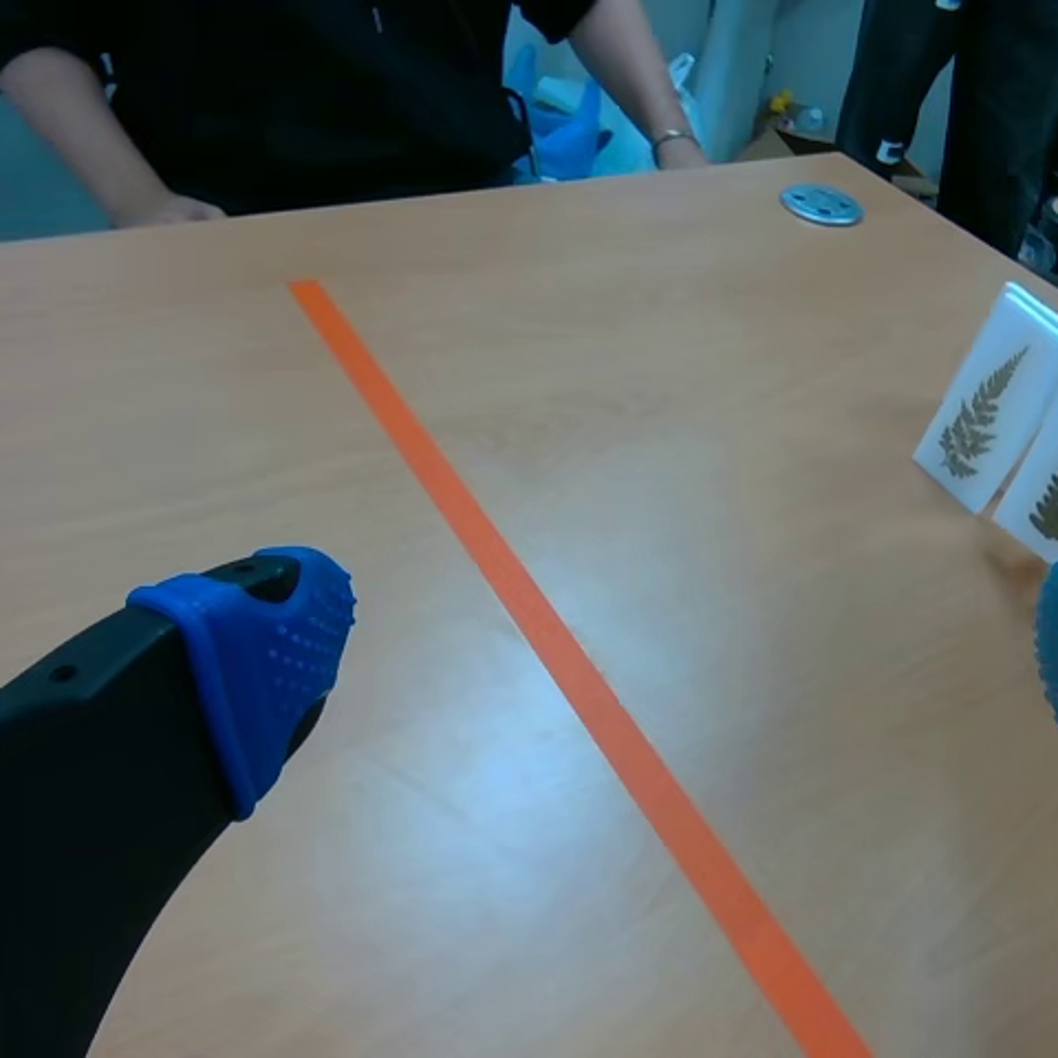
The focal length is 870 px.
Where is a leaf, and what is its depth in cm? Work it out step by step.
Location: (964, 441)
Opposite edges: (948, 470), (1020, 349)
Apparent span = √((1020 − 948)² + (470 − 349)²) = 141 px
Real span ≈ 7.9 cm
Depth = focal length × real span ÷ apparent span = 870 × 7.9 ÷ 141 = 48.7 cm
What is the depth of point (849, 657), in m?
0.401
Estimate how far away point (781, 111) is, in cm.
209.5
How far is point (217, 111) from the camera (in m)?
0.754
